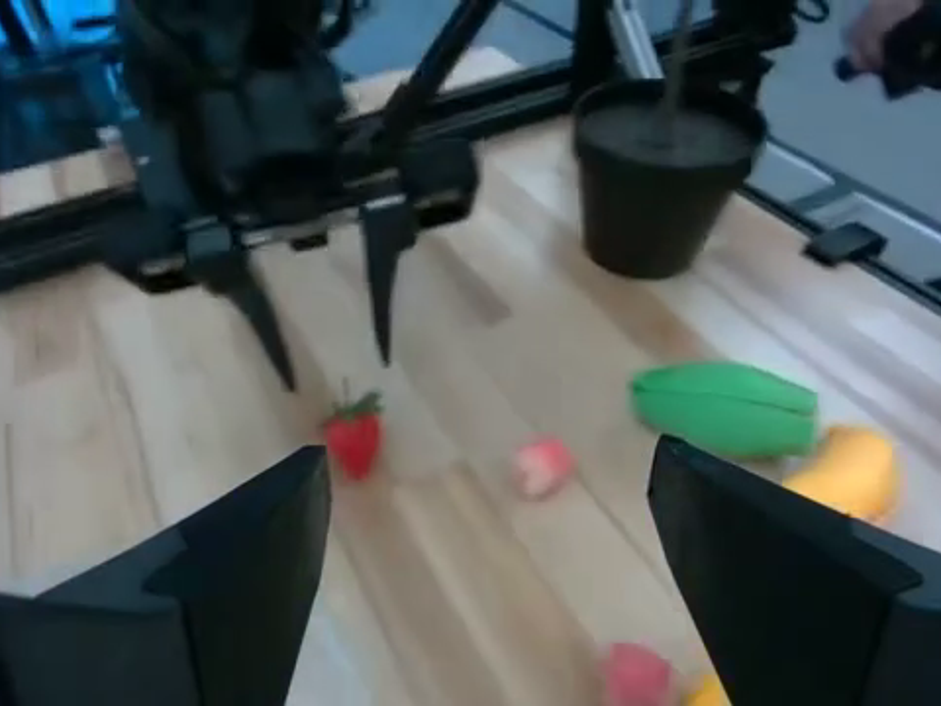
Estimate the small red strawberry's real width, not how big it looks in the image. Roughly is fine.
3 centimeters
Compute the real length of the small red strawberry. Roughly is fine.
4 centimeters
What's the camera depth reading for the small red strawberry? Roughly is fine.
33 centimeters
